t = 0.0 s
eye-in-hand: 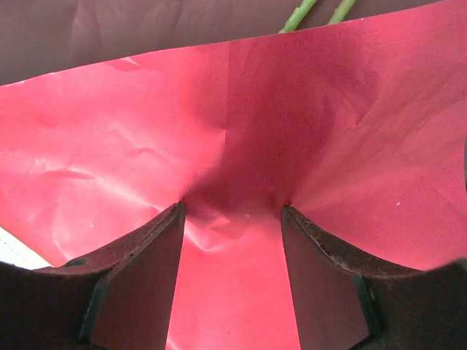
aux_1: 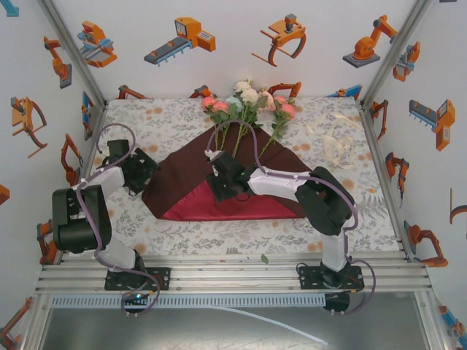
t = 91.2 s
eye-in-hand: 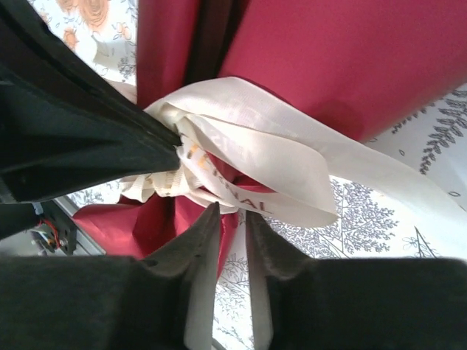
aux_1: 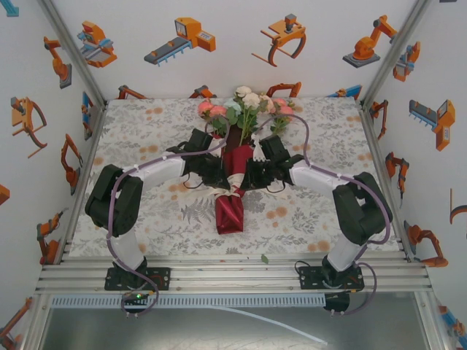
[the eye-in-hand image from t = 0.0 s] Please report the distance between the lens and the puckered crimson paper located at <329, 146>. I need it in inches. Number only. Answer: 5.2
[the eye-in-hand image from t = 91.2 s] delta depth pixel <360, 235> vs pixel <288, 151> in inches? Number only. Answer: 2.5
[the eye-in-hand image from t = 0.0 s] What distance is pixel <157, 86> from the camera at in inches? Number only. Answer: 5.3
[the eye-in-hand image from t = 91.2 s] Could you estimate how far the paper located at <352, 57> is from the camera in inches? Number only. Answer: 3.7
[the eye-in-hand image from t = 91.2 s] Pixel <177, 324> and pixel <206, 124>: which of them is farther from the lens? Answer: pixel <206, 124>
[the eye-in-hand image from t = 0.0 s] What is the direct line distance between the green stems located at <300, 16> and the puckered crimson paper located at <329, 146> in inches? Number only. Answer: 2.3
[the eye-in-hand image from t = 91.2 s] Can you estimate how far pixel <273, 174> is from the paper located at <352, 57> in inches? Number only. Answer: 2.0
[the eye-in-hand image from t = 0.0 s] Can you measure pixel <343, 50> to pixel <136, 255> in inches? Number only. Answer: 4.4
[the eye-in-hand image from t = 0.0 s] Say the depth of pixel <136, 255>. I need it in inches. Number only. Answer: 3.2
